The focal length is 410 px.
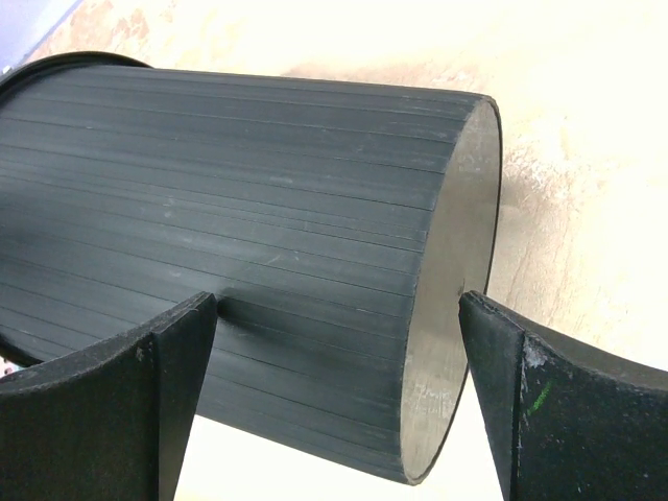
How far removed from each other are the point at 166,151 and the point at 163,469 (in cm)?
11.9

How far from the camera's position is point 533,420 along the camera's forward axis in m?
0.092

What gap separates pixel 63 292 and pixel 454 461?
0.278 m

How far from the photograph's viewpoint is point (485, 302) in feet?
0.427

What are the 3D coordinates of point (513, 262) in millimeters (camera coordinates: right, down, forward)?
(117, 4, 277)

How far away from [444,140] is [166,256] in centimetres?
11.2

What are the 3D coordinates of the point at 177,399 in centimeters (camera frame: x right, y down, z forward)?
(-4.6, 4.0, 11.4)

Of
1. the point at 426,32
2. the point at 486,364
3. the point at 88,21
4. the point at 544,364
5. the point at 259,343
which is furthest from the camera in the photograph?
the point at 88,21

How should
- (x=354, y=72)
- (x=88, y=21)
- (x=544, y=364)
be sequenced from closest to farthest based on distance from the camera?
(x=544, y=364), (x=354, y=72), (x=88, y=21)

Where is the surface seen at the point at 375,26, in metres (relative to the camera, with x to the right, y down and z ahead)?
(0.028, -0.185, 0.328)

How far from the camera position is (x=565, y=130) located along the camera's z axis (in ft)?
0.847

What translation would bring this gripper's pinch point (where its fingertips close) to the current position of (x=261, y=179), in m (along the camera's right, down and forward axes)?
(-0.028, -0.045, 0.003)

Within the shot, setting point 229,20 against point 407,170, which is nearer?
point 407,170

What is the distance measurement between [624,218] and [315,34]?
28.4 centimetres

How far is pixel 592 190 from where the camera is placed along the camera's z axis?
0.823ft

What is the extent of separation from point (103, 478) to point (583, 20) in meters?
0.323

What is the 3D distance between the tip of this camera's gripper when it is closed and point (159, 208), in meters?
0.079

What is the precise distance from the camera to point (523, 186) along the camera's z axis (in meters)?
0.273

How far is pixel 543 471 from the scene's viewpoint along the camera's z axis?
0.289ft

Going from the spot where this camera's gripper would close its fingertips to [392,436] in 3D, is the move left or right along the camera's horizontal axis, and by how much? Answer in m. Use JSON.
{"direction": "right", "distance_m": 0.019}

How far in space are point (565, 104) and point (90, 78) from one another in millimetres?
275

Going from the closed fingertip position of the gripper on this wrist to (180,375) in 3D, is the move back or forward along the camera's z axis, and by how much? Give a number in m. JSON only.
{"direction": "back", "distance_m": 0.034}

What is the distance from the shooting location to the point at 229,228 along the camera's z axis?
0.151 meters

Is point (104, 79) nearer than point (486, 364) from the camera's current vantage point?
No

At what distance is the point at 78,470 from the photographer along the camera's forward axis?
74 mm

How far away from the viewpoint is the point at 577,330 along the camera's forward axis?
0.258 m

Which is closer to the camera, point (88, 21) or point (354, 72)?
point (354, 72)
